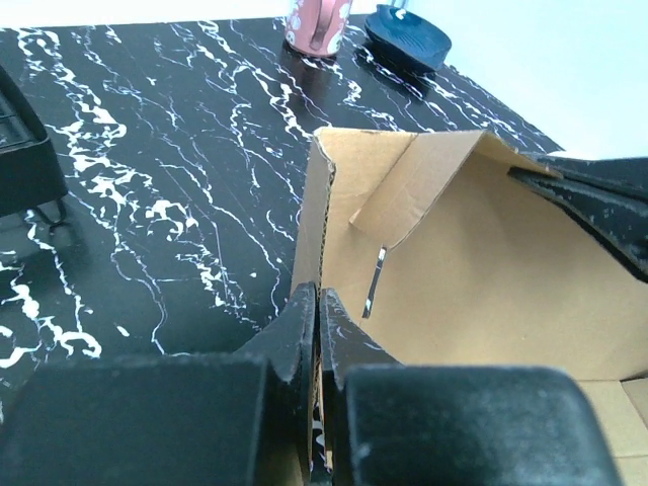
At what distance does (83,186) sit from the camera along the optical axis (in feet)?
1.082

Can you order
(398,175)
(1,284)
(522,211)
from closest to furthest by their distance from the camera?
(398,175), (522,211), (1,284)

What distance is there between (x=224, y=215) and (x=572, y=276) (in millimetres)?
270

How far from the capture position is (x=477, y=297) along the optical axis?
9.83 inches

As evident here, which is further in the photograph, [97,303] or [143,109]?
[143,109]

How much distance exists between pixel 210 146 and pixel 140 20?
0.264 m

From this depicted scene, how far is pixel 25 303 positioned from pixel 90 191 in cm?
10.8

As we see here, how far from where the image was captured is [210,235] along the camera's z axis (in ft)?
1.089

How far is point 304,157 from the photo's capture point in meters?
0.426

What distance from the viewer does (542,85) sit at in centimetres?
63.9

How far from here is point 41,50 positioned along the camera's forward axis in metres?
0.428

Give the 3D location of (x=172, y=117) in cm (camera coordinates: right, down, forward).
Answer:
(-16.1, -13.6, 41.3)

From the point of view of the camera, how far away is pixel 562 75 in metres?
0.613

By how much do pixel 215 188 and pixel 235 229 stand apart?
0.168 feet

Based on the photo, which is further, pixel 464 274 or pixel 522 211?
pixel 464 274

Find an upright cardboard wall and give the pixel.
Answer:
[316,218]

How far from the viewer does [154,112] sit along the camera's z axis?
41.0 centimetres

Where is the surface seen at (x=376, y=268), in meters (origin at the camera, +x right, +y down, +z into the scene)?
(0.029, 0.013, 0.228)
